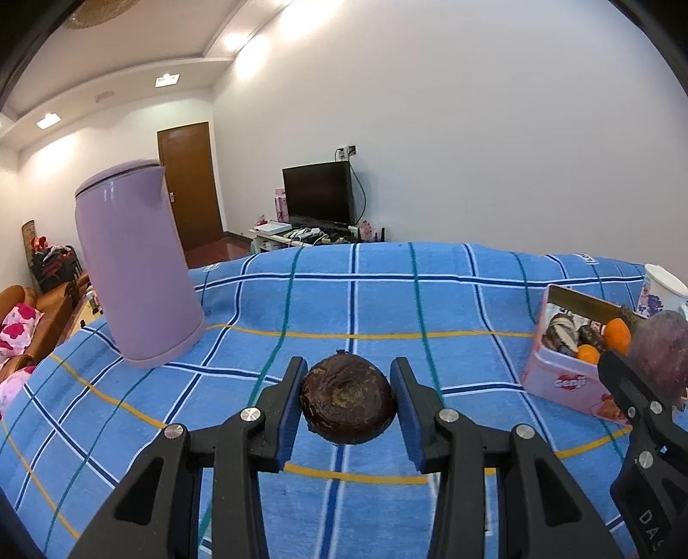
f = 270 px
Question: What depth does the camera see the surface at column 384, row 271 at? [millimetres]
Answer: 329 millimetres from the camera.

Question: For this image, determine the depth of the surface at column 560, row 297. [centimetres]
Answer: 25.5 centimetres or so.

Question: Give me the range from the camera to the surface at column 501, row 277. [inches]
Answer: The camera is 12.0 inches from the surface at column 501, row 277.

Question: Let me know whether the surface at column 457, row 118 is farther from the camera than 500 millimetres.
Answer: yes

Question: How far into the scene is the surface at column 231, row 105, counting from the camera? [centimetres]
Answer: It's about 267.8 centimetres away.

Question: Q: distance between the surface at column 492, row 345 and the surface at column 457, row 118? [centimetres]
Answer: About 133.7 centimetres.

